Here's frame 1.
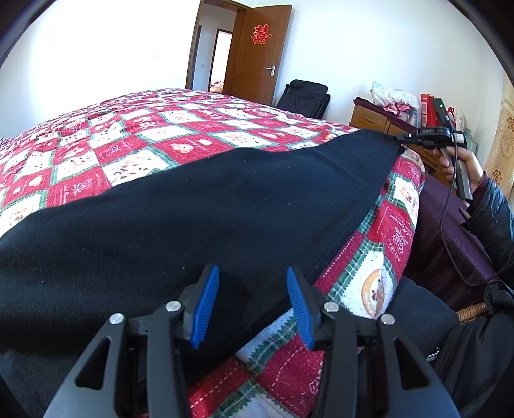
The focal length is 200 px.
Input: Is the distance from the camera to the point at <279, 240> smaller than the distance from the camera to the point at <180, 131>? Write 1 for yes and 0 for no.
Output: 1
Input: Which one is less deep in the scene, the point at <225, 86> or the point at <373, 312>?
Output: the point at <373, 312>
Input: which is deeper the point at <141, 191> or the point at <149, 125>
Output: the point at <149, 125>
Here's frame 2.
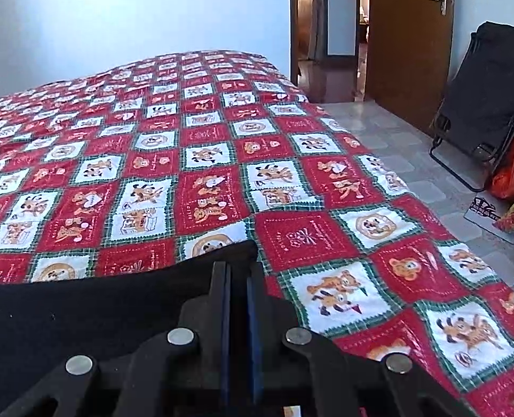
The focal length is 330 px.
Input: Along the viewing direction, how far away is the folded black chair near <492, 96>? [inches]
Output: 52.9 in
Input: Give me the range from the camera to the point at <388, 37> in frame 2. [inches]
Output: 87.5 in
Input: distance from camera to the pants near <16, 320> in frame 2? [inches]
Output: 6.8 in
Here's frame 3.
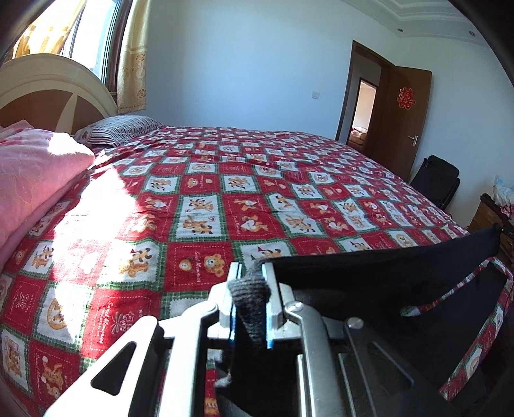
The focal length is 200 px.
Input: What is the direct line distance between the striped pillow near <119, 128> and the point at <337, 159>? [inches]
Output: 44.5 in
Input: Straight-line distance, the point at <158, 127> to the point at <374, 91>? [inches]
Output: 191.5 in
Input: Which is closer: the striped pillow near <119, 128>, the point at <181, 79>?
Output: the striped pillow near <119, 128>
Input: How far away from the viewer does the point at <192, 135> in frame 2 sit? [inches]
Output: 24.5 in
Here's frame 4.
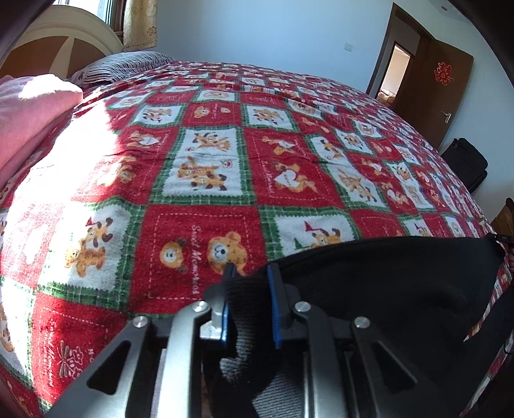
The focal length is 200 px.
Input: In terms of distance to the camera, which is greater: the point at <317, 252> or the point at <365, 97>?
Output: the point at <365, 97>
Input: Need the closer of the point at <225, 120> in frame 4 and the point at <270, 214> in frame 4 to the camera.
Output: the point at <270, 214> in frame 4
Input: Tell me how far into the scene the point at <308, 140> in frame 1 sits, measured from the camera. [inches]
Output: 15.0 in
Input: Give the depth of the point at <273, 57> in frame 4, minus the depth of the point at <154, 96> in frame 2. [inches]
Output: 25.2 in
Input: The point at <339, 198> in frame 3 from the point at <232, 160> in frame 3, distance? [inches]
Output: 13.6 in
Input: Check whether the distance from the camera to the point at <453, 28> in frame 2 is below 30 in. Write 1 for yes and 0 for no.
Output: 0
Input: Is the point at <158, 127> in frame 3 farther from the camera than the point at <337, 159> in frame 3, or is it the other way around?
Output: the point at <158, 127> in frame 3
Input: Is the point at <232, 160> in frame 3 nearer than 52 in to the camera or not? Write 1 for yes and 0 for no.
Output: 1
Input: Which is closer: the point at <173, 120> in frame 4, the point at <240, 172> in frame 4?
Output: the point at <240, 172> in frame 4
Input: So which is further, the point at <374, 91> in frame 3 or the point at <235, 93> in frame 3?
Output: the point at <374, 91> in frame 3
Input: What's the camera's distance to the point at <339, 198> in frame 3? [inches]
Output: 20.5 in
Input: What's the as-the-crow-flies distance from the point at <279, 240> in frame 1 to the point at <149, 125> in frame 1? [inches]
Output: 15.2 in
